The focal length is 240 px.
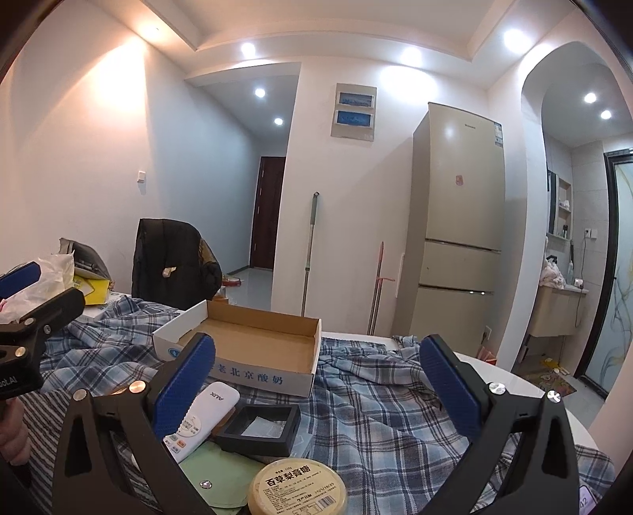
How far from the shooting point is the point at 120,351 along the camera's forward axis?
10.29 inches

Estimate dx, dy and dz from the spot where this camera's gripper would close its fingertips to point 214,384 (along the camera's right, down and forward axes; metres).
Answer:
(-0.114, 0.098, 0.103)

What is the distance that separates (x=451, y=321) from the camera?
48.31 inches

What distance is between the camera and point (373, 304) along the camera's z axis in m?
1.526

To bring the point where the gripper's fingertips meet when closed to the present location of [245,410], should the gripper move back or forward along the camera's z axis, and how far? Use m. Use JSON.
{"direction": "forward", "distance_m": 0.096}

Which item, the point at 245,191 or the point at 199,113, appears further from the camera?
the point at 245,191

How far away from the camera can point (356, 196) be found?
1686mm

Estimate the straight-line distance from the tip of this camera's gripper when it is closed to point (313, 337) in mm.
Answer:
336

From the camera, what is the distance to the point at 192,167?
2369 mm

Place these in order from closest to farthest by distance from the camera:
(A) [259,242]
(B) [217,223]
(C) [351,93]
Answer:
(C) [351,93]
(B) [217,223]
(A) [259,242]

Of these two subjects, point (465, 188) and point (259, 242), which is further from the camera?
point (259, 242)

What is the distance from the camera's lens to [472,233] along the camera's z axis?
3.742 ft

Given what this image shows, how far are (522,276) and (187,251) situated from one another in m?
2.210

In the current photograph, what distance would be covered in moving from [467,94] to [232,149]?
10.338ft

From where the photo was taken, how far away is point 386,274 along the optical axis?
5.626ft

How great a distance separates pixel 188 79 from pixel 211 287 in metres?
2.190

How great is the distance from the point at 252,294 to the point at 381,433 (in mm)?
2926

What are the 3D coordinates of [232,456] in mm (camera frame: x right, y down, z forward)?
(-77, 177, 163)

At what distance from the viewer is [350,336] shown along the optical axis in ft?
1.682

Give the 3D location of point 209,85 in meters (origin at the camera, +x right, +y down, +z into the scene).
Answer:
(-1.210, -2.039, 2.025)

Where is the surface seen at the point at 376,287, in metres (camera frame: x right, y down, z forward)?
(0.386, 0.144, 1.505)

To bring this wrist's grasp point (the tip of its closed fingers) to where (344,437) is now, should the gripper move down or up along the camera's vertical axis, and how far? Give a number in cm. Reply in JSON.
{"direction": "down", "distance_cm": 14.9}

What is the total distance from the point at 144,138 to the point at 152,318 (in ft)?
6.631

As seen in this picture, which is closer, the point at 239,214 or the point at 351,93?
the point at 351,93

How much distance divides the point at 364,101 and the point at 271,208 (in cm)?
310.0

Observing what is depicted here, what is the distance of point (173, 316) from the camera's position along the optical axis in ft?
1.366

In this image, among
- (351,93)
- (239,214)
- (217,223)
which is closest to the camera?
(351,93)
